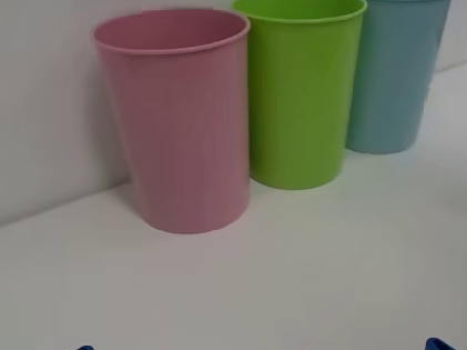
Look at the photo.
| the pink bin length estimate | 266 millimeters |
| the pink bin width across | 145 millimeters |
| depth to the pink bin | 440 millimeters |
